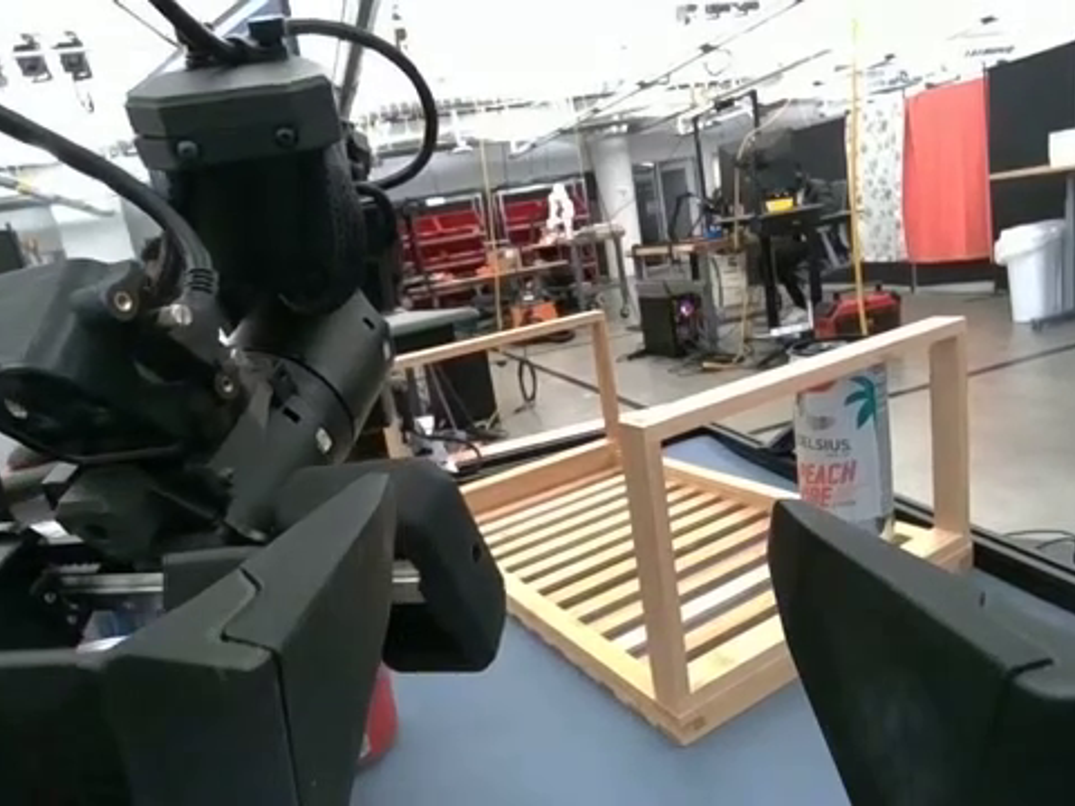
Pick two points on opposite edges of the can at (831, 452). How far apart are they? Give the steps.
Real size ~ 5.8 cm
Opposite edges: (795, 454), (889, 449)
Apparent size = sqrt((889 - 795)**2 + (454 - 449)**2) = 94 px
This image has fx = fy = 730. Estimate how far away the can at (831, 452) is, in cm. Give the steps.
Distance from the camera = focal length * real size / apparent size = 730 * 5.8 / 94 = 45.0 cm
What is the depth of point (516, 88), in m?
5.23
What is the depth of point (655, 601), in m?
0.35
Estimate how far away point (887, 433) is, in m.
0.45
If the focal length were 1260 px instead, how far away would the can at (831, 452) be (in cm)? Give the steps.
Distance from the camera = focal length * real size / apparent size = 1260 * 5.8 / 94 = 77.7 cm
